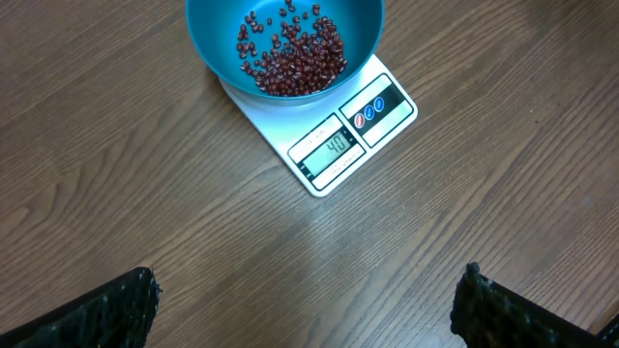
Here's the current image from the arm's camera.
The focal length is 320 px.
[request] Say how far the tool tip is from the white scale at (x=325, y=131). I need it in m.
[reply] 0.253 m
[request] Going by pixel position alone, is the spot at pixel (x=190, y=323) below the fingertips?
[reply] yes
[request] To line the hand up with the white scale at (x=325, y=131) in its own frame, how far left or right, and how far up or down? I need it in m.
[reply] 0.015 m right and 0.034 m down
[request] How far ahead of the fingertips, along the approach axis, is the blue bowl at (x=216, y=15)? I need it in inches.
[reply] 10.3 in
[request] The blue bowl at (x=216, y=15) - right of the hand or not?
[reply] no
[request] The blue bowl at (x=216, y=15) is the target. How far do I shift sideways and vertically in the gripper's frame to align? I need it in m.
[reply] 0.090 m left and 0.077 m up
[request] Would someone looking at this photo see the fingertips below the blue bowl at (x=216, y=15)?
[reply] yes
